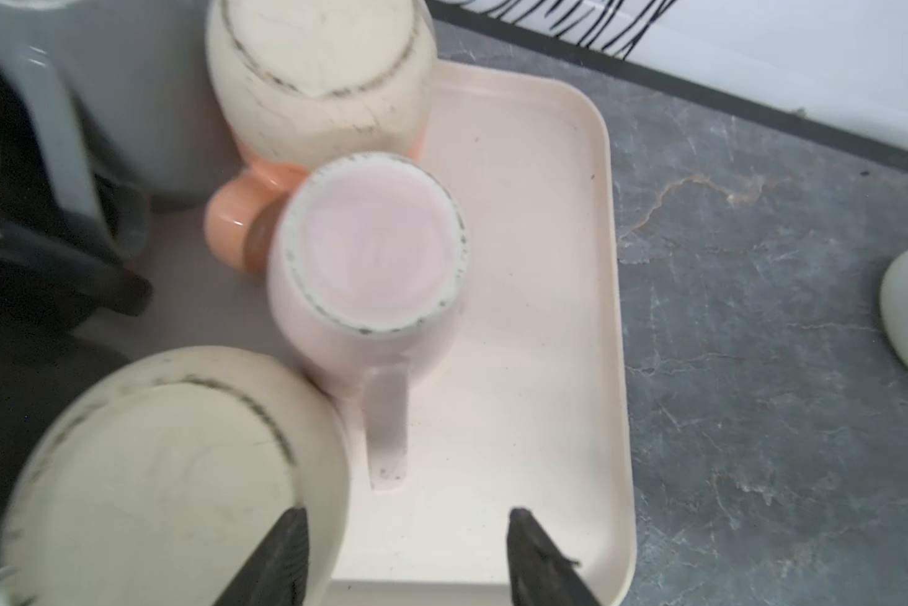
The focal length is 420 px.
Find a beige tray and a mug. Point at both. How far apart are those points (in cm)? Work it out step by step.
Beige tray: at (517, 436), depth ≈ 21.1 cm
Mug: at (319, 22), depth ≈ 14.2 cm
Offset across the image ≈ 17.7 cm
Depth offset = 21.1 - 14.2 = 6.9 cm
Straight-line distance = sqrt(offset across the image^2 + depth offset^2) = sqrt(17.7^2 + 6.9^2) = 19.0 cm
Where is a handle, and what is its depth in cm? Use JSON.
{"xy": [384, 382], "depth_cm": 12.4}
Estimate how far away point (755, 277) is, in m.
0.256
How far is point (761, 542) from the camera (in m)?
0.218
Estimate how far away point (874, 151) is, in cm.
30.7
